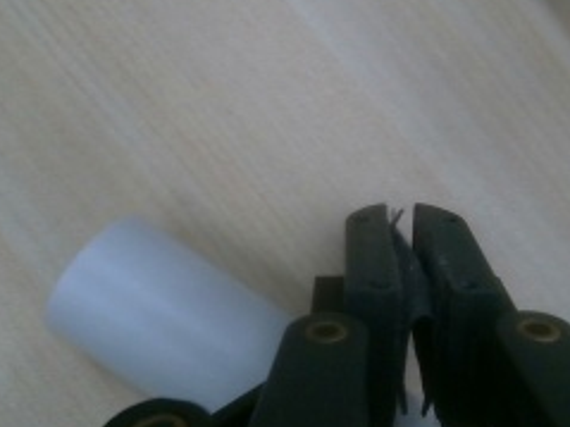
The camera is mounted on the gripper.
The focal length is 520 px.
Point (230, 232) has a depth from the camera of 12.0 cm.
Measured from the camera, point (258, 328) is 11.6 cm away.
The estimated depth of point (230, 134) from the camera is 12.3 cm.
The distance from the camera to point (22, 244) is 12.1 cm.
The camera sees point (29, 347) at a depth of 11.9 cm.
